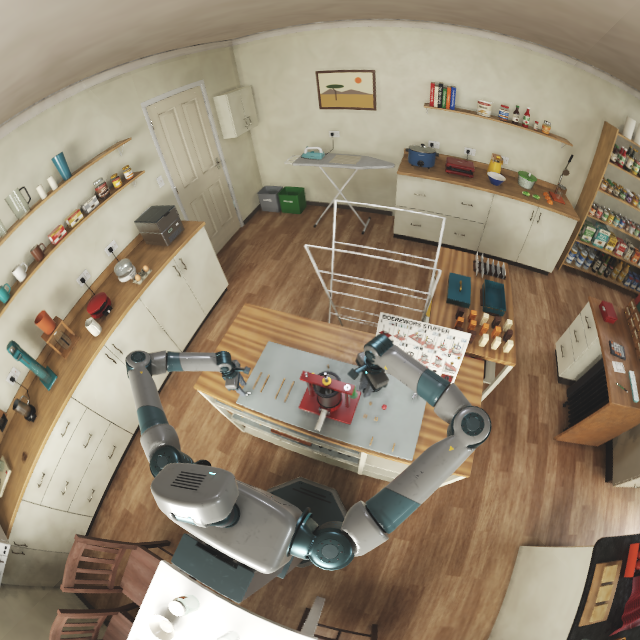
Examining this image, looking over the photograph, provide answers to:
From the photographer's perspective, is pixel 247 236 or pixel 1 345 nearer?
pixel 1 345

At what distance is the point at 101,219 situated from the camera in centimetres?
181.2

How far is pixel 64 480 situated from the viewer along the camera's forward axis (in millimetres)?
1285

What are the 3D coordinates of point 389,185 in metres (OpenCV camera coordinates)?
(0.858, -1.661, 3.279)

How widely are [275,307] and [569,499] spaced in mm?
3154

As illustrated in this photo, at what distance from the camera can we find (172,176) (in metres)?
2.404

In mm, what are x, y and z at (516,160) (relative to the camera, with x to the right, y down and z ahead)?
(2141, -1738, 2345)

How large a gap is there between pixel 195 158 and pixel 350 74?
1.884 metres

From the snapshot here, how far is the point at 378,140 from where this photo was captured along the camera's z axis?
9.380 feet

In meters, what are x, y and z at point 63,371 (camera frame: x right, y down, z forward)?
(-1.780, 0.357, 1.455)

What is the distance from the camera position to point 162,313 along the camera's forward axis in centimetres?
212.9

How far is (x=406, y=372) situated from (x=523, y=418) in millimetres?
1917

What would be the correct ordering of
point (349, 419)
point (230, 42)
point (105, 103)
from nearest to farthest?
point (349, 419) → point (105, 103) → point (230, 42)

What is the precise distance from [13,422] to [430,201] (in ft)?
13.858

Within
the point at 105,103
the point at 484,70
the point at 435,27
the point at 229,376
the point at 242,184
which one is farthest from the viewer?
the point at 242,184

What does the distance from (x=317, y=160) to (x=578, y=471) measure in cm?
394.2

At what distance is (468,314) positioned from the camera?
5.059 ft

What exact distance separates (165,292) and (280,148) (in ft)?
8.137

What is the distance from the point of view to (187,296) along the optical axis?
2.376 metres

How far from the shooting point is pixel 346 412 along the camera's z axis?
1250mm

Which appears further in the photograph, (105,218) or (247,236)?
(247,236)

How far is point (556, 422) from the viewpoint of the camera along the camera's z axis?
1766 mm

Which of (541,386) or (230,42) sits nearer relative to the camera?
(541,386)
